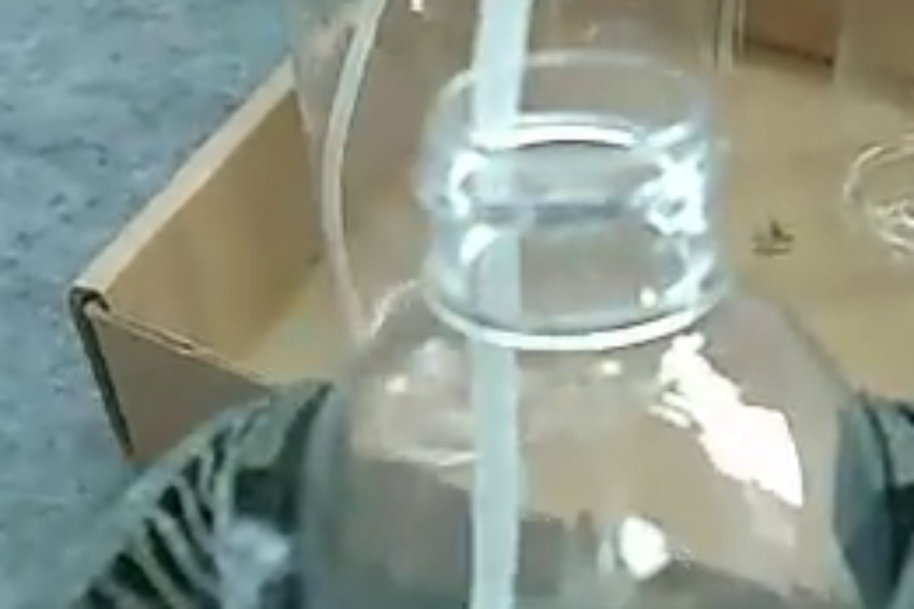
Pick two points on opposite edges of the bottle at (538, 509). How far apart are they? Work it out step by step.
Physical span ≈ 3.9 cm
Endpoints: (302, 509), (880, 509)
Span in pixels = 880 - 302 = 578 px
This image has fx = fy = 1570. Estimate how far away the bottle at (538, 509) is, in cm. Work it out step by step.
Depth = focal length × physical span / span in pixels = 1570 × 3.9 / 578 = 10.6 cm
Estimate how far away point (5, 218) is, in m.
0.308
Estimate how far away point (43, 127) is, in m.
0.329
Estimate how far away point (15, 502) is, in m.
0.257
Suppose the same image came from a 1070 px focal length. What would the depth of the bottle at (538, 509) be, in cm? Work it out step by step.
Depth = focal length × physical span / span in pixels = 1070 × 3.9 / 578 = 7.2 cm
